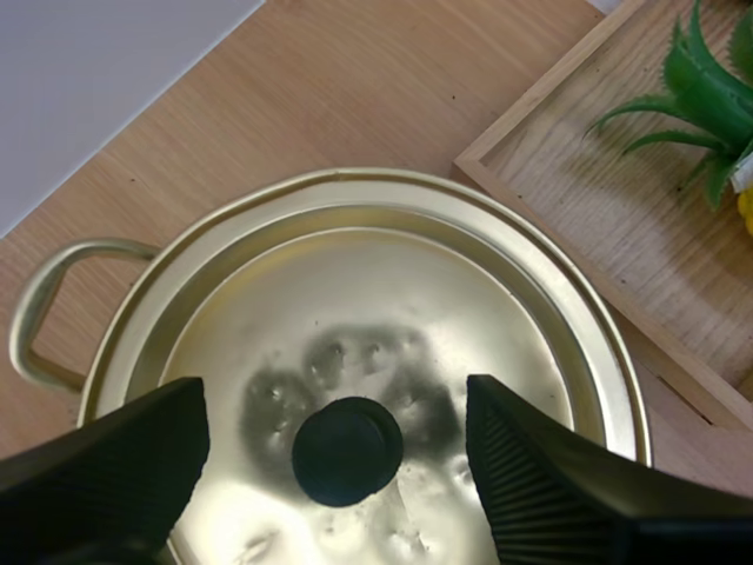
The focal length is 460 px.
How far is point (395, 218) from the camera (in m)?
0.149
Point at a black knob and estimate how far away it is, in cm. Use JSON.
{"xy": [346, 450], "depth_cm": 11.0}
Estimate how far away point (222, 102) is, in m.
0.241
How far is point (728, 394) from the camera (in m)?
0.176
